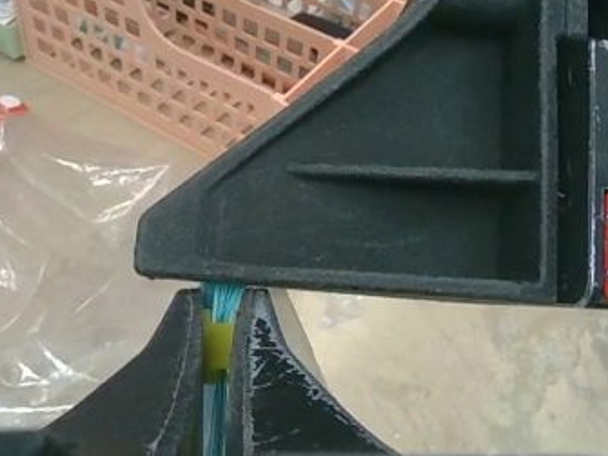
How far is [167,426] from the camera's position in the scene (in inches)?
3.16

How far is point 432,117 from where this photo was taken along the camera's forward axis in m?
0.15

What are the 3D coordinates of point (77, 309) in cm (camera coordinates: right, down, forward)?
(-14.2, 5.1, 43.7)

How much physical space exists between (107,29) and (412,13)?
0.41 metres

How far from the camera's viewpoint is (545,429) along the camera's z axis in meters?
0.42

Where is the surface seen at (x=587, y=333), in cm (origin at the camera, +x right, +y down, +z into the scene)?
(18.2, 6.7, 47.0)

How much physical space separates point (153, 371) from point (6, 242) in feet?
1.32

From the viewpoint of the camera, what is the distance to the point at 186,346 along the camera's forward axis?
110 mm

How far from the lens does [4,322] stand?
42.5 centimetres

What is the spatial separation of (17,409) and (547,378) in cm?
31.3

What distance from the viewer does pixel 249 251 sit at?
14.0 centimetres

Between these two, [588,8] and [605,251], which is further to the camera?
[588,8]

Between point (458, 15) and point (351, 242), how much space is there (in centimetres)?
5.2

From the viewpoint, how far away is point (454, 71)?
0.488ft

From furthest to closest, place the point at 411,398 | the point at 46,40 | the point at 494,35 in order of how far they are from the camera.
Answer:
the point at 46,40 → the point at 411,398 → the point at 494,35

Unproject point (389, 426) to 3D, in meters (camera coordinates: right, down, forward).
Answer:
(0.048, 0.112, 0.412)

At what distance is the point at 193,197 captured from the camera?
14.0cm

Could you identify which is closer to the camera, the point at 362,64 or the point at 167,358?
the point at 167,358

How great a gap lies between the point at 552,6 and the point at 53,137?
1.497 feet

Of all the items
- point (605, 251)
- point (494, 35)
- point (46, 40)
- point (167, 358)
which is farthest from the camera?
point (46, 40)

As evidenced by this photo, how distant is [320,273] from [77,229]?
373 millimetres

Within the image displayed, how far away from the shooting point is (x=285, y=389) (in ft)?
0.30
